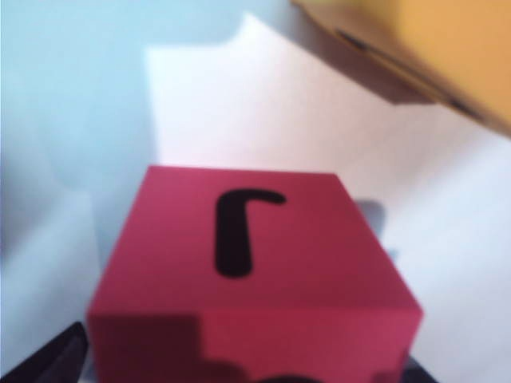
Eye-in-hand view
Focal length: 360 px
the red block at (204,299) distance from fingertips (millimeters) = 47
